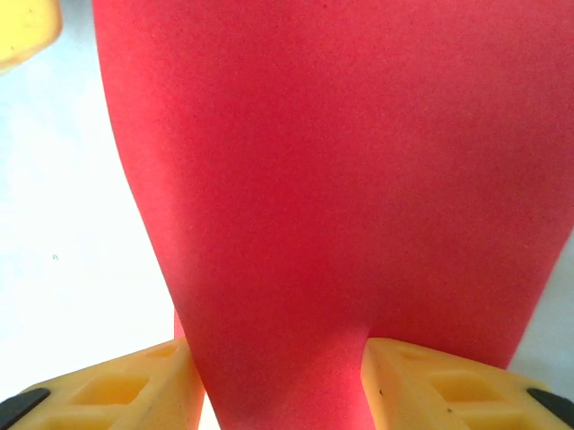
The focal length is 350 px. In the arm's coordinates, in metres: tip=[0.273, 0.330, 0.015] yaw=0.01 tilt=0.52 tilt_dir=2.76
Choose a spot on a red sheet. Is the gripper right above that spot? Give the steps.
Red sheet: pixel (350, 169)
Going straight down, the gripper lands at: (289, 351)
Offset right in the image ≈ 0.015 m
Offset up in the image ≈ 0.049 m
Image right, in the arm's axes = (cos(yaw), sin(yaw)) = (cos(0.01), sin(0.01)) = (1.000, 0.010)
Image up, in the arm's axes = (-sin(yaw), cos(yaw)) = (-0.010, 1.000)
Move = offset right × image right + offset up × image up = 0.015 × (1.000, 0.010) + 0.049 × (-0.010, 1.000) = (0.015, 0.049) m
Target = tip + move = (0.273, 0.330) + (0.015, 0.049) = (0.288, 0.379) m
Length of the move = √(0.015² + 0.049²) = 0.051 m
Lined up (within 0.02 m)? 0.051 ≥ 0.02, so no
